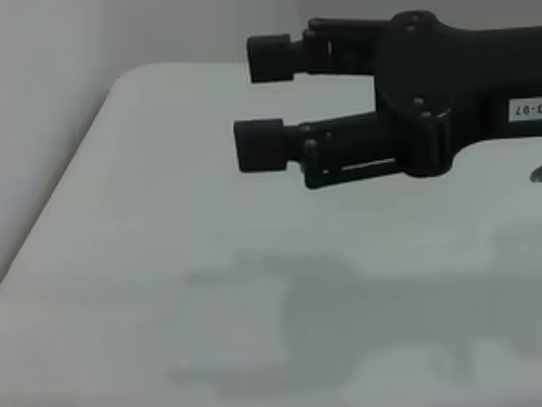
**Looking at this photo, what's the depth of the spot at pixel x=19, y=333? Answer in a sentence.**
That's 53.7 centimeters.

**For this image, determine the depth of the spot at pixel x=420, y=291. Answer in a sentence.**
The depth is 52.3 centimeters.

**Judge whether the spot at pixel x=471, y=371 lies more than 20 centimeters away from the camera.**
Yes

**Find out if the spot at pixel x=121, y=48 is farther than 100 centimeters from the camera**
No

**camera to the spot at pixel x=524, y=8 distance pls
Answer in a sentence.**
The camera is 108.2 centimeters from the spot at pixel x=524, y=8.

